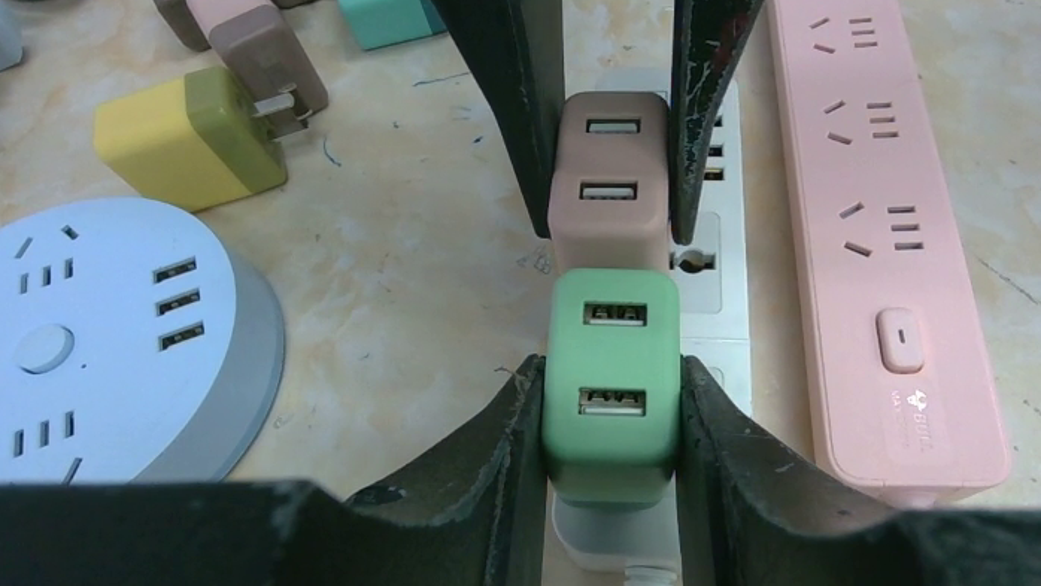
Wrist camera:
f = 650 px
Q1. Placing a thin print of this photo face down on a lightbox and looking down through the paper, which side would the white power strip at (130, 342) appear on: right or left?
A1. right

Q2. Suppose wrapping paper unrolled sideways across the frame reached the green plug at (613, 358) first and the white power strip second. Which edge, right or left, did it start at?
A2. right

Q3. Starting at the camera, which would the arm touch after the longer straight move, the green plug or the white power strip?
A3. the white power strip

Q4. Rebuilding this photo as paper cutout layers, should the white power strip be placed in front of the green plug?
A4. no

